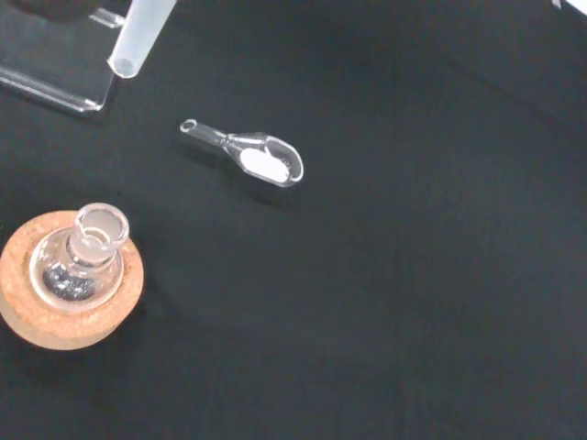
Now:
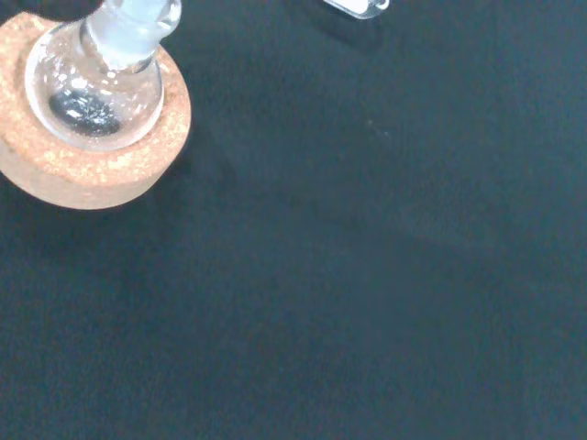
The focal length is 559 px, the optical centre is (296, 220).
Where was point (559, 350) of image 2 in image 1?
out of view
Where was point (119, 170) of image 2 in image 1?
[90, 325]
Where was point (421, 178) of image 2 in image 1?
[329, 303]
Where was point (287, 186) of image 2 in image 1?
[219, 318]
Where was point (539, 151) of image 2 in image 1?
[432, 273]
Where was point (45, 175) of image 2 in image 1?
[40, 332]
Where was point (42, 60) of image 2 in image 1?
[41, 256]
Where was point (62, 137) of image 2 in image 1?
[53, 305]
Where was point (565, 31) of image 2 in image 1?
[459, 171]
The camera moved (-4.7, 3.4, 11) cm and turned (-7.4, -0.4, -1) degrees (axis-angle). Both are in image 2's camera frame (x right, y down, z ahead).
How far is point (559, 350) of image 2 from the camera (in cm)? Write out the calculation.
In image 1: out of view, so can't triangulate
Estimated depth ≈ 35.6 cm
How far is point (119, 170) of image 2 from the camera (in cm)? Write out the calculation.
In image 1: (90, 325)
Lens distortion: small
With the camera's turn undone = (90, 325) rotated by (7.4, 0.4, 1) degrees = (96, 248)
Parallax in y = 248 − 170 = 78 px
Pixels from centre = 248 − 220 = 28 px
Depth = (focal length × move down − pixels from centre × move ahead) / parallax = (559 × 3.4 − 28 × 11) / 78 = (1900.6 − 308) / 78 = 1592.6 / 78 = 20.4 cm
